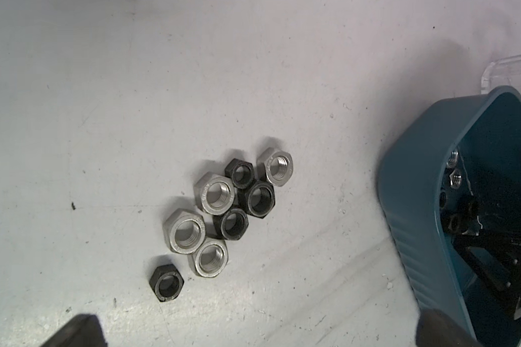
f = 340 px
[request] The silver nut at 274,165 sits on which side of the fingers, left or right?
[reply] Right.
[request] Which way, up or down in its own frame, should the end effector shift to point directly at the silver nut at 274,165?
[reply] Down.
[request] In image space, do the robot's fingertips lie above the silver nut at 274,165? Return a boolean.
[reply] False.
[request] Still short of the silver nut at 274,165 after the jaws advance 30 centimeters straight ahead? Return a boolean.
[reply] False
